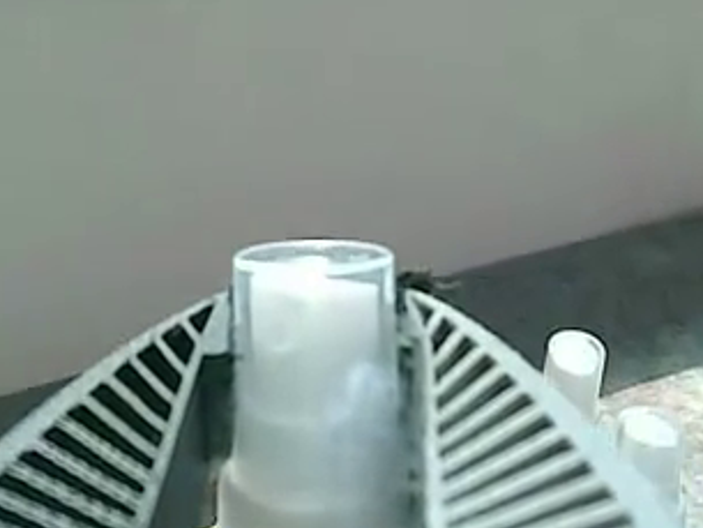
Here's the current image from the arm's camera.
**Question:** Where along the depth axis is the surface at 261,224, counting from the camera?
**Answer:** 0.512 m

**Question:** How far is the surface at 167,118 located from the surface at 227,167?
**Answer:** 0.042 m

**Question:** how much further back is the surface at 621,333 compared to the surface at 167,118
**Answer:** 0.096 m

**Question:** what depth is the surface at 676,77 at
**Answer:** 0.574 m

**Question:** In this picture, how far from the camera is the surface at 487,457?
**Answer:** 0.106 m

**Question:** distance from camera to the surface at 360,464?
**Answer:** 0.127 m

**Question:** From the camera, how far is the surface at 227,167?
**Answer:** 0.484 m

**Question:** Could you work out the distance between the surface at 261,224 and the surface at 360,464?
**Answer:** 0.390 m

